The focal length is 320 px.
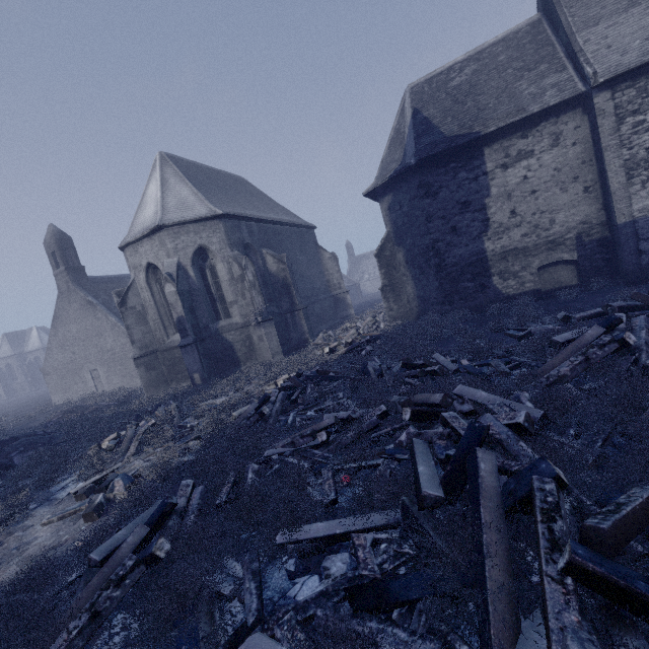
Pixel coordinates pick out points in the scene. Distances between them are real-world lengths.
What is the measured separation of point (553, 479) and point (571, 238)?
13109 millimetres

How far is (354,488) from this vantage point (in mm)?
4500

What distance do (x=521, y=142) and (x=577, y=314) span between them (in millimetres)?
8047

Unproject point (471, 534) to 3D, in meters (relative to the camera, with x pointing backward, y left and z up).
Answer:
(-2.99, -1.35, -1.94)

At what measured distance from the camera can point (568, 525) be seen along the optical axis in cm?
282

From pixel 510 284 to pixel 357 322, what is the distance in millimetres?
8050

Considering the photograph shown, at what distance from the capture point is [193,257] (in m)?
15.0

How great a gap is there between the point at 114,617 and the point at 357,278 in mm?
69697

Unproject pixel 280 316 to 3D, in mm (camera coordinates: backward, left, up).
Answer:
(-17797, 2419, 417)

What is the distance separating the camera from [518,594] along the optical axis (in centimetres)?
250

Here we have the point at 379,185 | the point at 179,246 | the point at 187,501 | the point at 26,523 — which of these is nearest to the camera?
the point at 187,501

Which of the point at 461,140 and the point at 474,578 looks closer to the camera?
the point at 474,578

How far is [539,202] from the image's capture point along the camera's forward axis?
12727mm

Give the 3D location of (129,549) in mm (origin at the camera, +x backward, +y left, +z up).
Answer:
(-3881, 2335, -2686)

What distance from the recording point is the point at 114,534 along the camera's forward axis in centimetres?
467

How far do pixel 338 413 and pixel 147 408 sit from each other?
9315mm

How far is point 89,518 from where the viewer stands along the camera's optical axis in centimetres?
580

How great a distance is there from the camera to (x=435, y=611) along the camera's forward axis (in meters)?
2.49

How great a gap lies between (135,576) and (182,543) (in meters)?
0.55

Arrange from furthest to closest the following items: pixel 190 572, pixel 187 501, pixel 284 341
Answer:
pixel 284 341 > pixel 187 501 > pixel 190 572

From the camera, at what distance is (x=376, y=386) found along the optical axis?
7.90 m

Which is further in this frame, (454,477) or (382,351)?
(382,351)

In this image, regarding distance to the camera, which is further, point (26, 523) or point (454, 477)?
point (26, 523)
